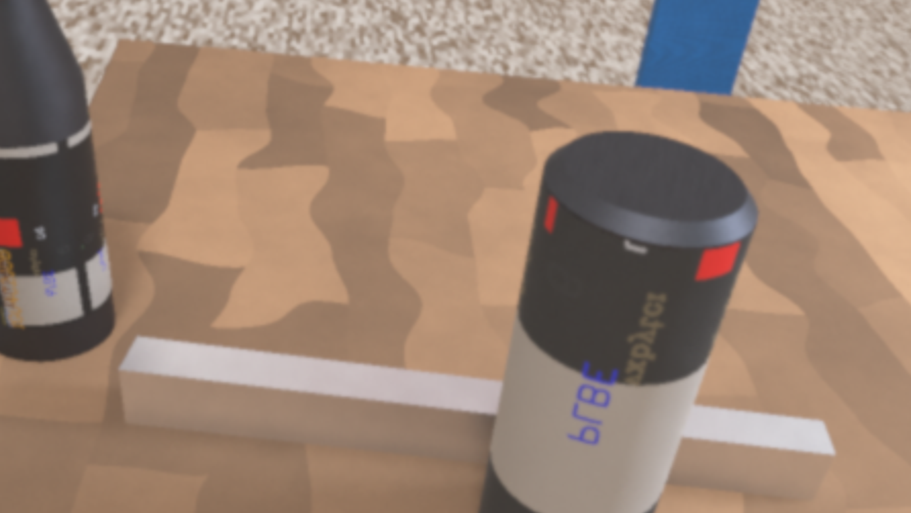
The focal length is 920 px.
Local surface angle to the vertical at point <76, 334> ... 0 degrees
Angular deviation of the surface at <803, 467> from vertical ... 0 degrees
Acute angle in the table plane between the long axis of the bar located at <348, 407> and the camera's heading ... 90 degrees
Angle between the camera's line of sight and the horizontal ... 32 degrees
